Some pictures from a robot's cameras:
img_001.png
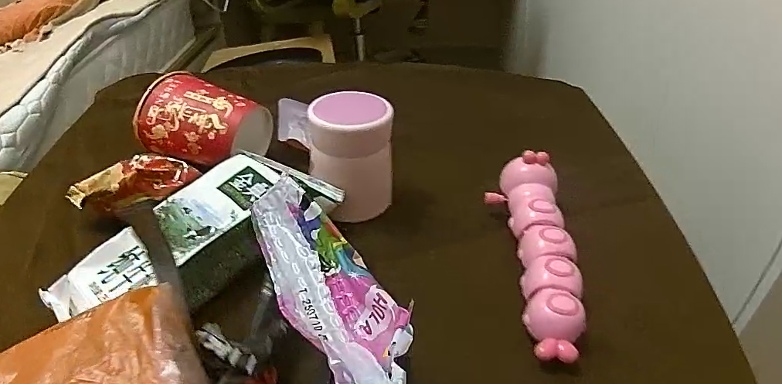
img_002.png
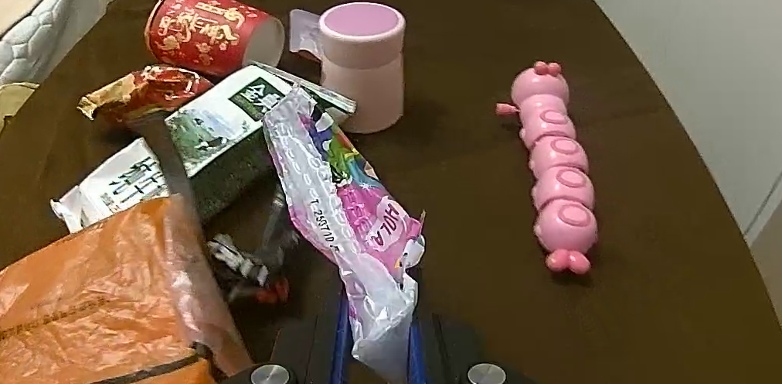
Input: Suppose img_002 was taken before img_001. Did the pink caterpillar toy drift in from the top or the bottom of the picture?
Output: the top
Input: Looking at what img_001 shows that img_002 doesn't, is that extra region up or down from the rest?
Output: up
